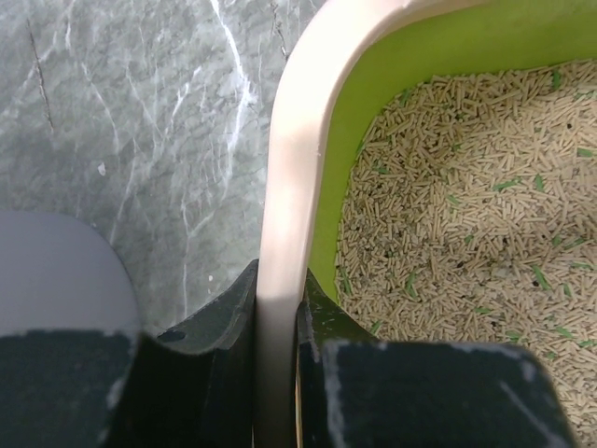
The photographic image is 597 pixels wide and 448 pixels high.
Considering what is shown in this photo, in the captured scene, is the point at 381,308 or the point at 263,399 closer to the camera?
the point at 263,399

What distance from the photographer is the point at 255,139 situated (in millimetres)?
255

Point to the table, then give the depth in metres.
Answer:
[141,112], 0.287 metres

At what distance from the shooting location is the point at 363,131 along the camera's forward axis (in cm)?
20.3

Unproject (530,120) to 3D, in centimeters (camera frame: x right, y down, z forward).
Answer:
(11.7, -5.3, 18.2)

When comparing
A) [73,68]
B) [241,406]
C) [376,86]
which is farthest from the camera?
[73,68]

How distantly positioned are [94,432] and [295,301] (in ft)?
0.254

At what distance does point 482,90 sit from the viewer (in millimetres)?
186

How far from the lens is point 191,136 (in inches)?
10.75

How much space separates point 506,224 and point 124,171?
0.908 ft

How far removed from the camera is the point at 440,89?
19.2 cm

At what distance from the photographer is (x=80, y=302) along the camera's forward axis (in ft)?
0.854

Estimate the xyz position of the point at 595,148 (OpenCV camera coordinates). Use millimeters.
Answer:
(145, -38, 175)

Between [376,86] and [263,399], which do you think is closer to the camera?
[263,399]

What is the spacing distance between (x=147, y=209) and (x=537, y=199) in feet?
0.870

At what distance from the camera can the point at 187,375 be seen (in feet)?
0.152

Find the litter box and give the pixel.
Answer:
(290, 187)

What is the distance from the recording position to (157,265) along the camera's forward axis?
29.2 cm

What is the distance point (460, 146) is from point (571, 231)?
69 millimetres
